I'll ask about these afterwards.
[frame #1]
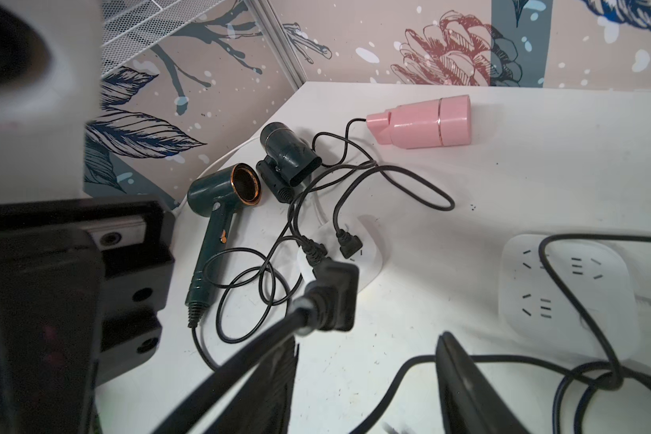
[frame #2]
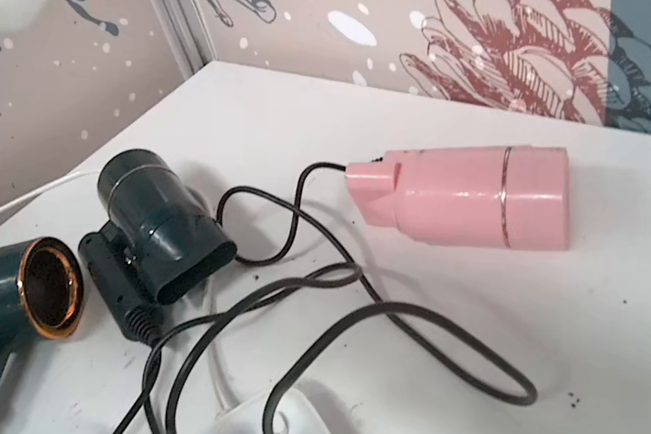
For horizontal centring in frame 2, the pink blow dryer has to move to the left.
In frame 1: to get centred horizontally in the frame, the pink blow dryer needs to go left.
